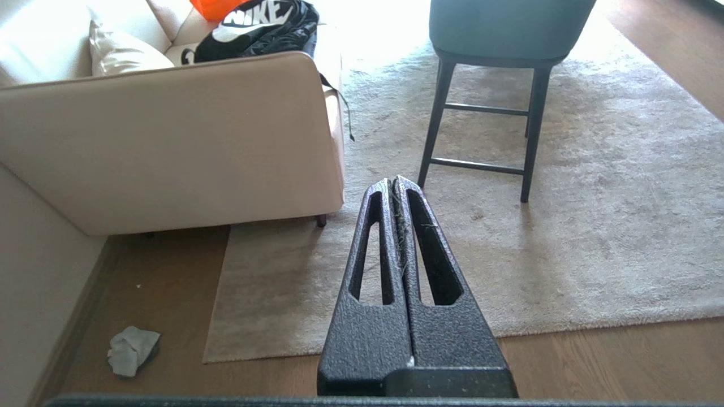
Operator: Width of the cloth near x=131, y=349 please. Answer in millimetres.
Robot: I'd say 118 mm.
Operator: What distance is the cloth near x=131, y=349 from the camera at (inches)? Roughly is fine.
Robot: I'd estimate 40 in.
